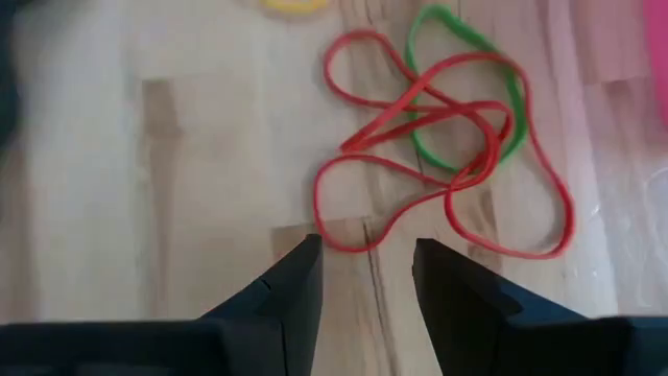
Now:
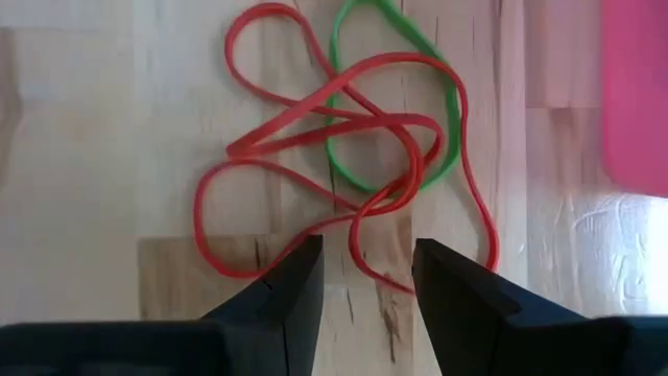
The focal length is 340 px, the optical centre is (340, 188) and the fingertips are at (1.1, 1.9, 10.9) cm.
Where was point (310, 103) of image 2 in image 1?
[399, 103]
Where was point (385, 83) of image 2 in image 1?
[457, 79]
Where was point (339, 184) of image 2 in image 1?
[426, 167]
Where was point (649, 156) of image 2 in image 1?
out of view
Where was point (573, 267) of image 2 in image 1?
[651, 225]
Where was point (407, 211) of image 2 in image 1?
[487, 184]
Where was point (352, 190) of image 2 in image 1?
[438, 171]
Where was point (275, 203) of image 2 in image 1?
[375, 188]
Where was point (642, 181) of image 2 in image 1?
out of view
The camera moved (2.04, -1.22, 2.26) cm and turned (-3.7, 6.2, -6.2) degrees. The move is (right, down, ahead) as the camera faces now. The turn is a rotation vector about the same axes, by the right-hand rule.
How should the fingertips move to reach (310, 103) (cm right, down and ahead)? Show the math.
Same point in image 1: (399, 103)
Lens distortion: small
Corrected for the turn = (399, 103) rotated by (3.7, -6.2, 6.2) degrees = (372, 86)
Disparity in x = 372 - 310 = 62 px
Pixels from centre = 372 - 340 = 32 px
Depth = (focal length * move right - pixels from centre * move ahead) / disparity = (340 * 2.04 - 32 * 2.26) / 62 = (693.6 - 72.32) / 62 = 621.28 / 62 = 10.0 cm
Right of the camera = (x - centre x) * depth / focal length = (310 - 340) * 10.0 / 340 = -0.9 cm
Down from the camera = (y - centre y) * depth / focal length = (103 - 188) * 10.0 / 340 = -2.5 cm
Offset = (right, down, depth) - fingertips = (-0.9, -2.5, 10.0) - (1.1, 1.9, 10.9) = (-2.0, -4.4, -0.9) cm
Would the fingertips close on that exact spot? no
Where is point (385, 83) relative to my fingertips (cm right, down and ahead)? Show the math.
Same point in image 1: (457, 79)
Lens distortion: small
Corrected for the turn = (457, 79) rotated by (3.7, -6.2, 6.2) degrees = (431, 70)
Disparity in x = 431 - 385 = 46 px
Pixels from centre = 431 - 340 = 91 px
Depth = (focal length * move right - pixels from centre * move ahead) / disparity = (340 * 2.04 - 91 * 2.26) / 46 = (693.6 - 205.66) / 46 = 487.94 / 46 = 10.6 cm
Right of the camera = (x - centre x) * depth / focal length = (385 - 340) * 10.6 / 340 = 1.4 cm
Down from the camera = (y - centre y) * depth / focal length = (83 - 188) * 10.6 / 340 = -3.3 cm
Offset = (right, down, depth) - fingertips = (1.4, -3.3, 10.6) - (1.1, 1.9, 10.9) = (0.3, -5.2, -0.3) cm
Would the fingertips close on that exact spot? no
